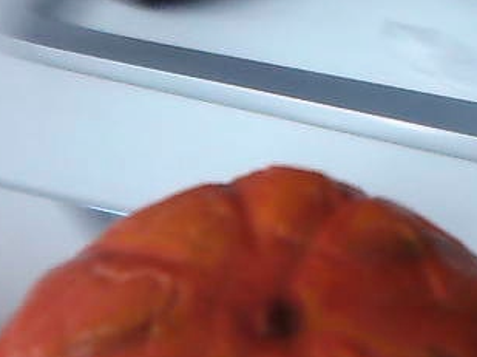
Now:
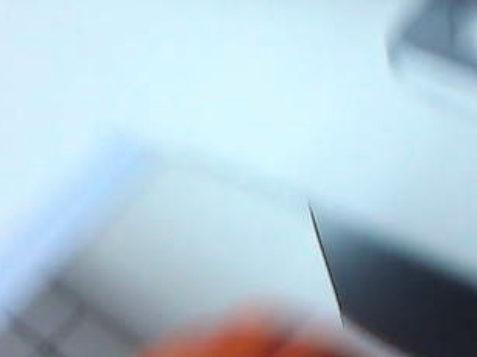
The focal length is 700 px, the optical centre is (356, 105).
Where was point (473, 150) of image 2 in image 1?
[48, 102]
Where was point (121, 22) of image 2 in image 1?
out of view
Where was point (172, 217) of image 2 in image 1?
out of view
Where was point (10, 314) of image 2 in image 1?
out of view
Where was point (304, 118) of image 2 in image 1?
out of view
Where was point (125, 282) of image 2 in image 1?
out of view
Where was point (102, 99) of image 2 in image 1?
out of view
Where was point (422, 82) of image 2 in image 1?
[24, 56]
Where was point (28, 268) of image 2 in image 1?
out of view
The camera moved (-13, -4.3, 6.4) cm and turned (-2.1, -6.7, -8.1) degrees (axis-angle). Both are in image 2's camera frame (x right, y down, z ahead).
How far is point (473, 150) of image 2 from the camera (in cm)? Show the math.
Same point in image 1: (48, 102)
Lens distortion: small
Without the rotation = (48, 102) rotated by (2.1, 6.7, 8.1) degrees = (146, 41)
Disparity in x = 146 − 473 = -327 px
Pixels from centre = 146 − 356 = -210 px
Depth = (focal length × move right − pixels from centre × move ahead) / disparity = (700 × (-13) − (-210) × 6.4) / (-327) = (-9100 − (-1344)) / (-327) = -7756 / (-327) = 23.7 cm
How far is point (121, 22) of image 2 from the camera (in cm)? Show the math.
Same point in image 1: out of view, so can't triangulate
Depth by eye ≈ 33.6 cm
